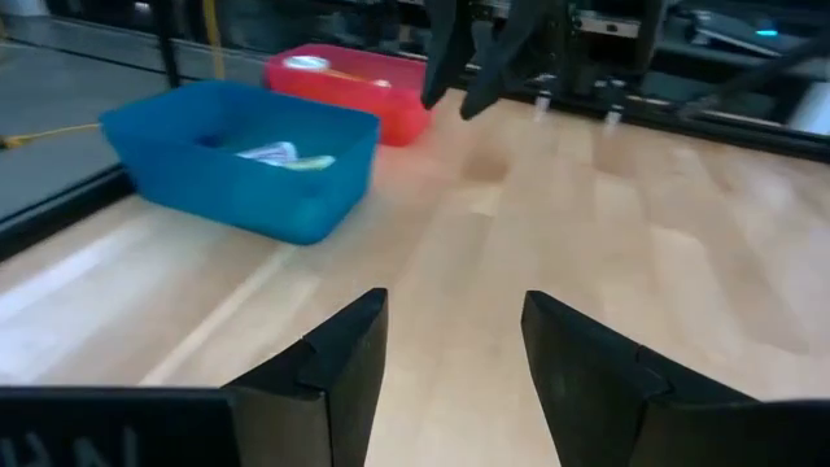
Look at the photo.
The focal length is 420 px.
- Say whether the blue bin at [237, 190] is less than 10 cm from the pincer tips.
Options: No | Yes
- No
